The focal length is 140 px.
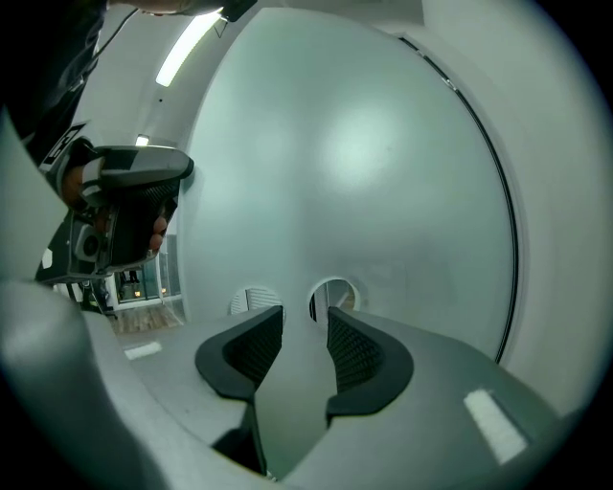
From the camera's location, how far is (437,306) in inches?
5.61

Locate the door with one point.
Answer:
(364, 173)
